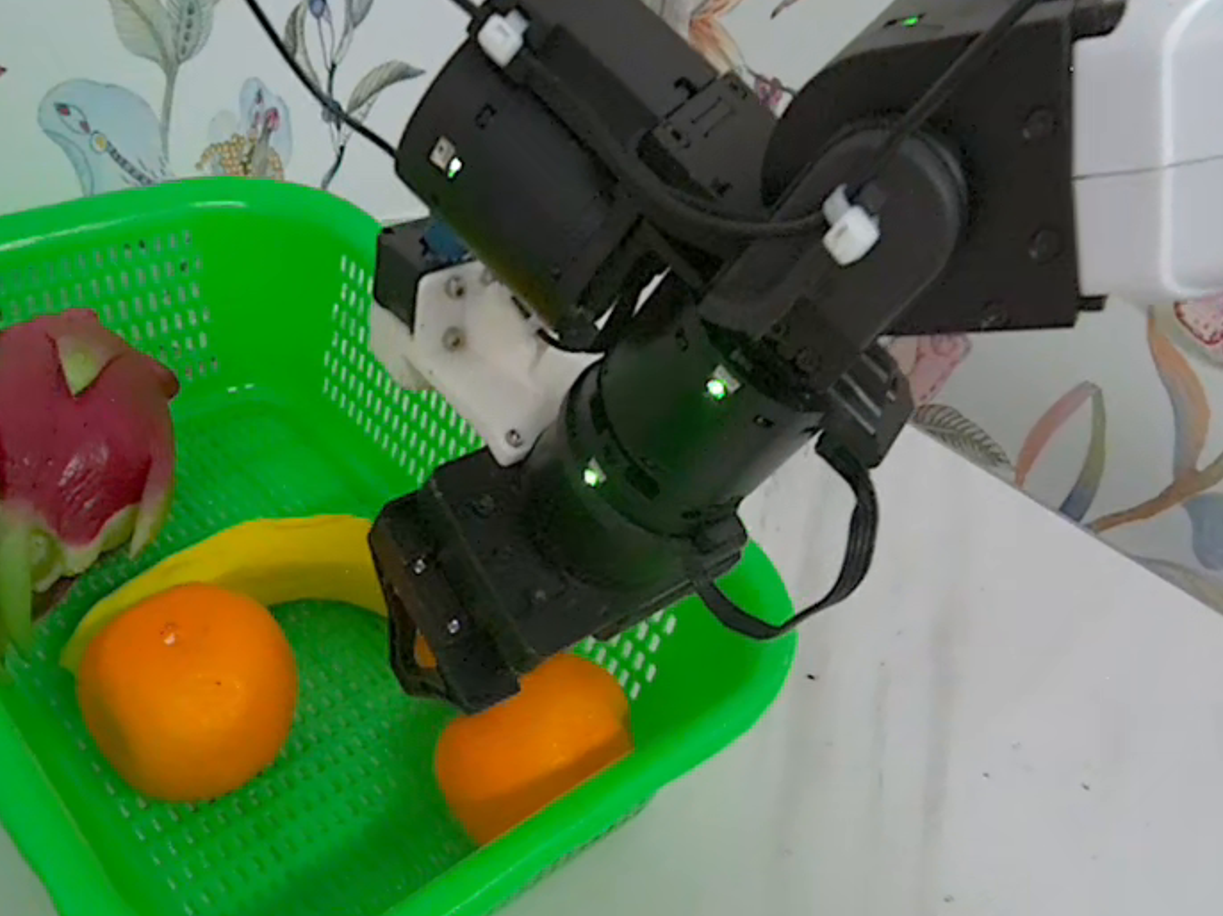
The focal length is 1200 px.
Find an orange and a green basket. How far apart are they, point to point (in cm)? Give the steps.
Orange: pixel (182, 672), depth ≈ 42.0 cm
Green basket: pixel (266, 904), depth ≈ 42.3 cm
Gap across the image ≈ 8.2 cm
Depth gap = 42.3 − 42.0 = 0.3 cm
Straight-line distance = √(gap across the image² + depth gap²) = √(8.2² + 0.3²) = 8.2 cm
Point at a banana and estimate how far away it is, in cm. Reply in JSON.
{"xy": [289, 562], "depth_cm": 49.8}
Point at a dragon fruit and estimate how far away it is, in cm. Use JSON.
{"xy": [65, 428], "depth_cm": 46.6}
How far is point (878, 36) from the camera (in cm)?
25.5
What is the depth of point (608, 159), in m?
0.282
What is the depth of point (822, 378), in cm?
27.1
